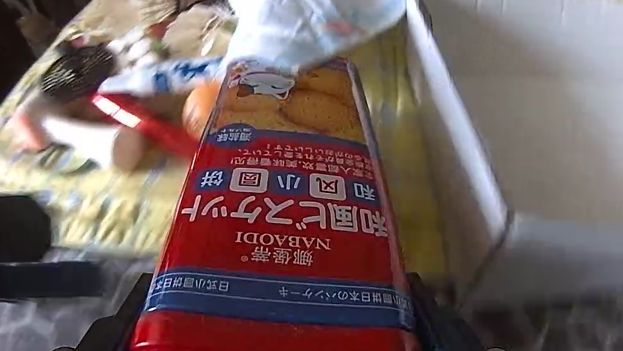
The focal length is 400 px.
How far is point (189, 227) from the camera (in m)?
0.102
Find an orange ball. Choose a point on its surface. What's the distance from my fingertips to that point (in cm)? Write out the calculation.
Where the fingertips would meet: at (281, 283), depth ≈ 12.9 cm
Orange ball: at (200, 102), depth ≈ 23.7 cm
Ahead = object depth − fingertip depth = 23.7 − 12.9 = 10.8 cm
Right of the fingertips ≈ -4.9 cm
Down from the fingertips ≈ -8.0 cm
Distance = √(ahead² + right² + down²) = √(10.8² + (-4.9)² + (-8.0)²) = 14.3 cm
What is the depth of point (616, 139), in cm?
21.0
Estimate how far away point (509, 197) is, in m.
0.203
